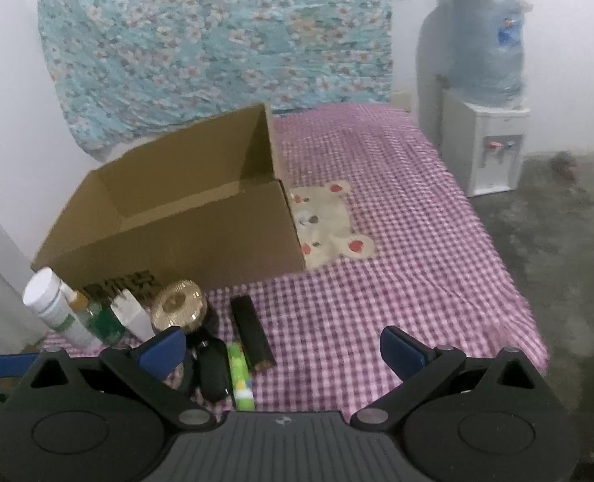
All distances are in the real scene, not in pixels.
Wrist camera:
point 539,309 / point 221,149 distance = 90 centimeters
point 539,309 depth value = 66 centimeters
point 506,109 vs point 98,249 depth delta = 53 centimeters
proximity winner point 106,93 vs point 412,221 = Point 412,221
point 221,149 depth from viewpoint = 42 centimeters
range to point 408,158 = 40 centimeters
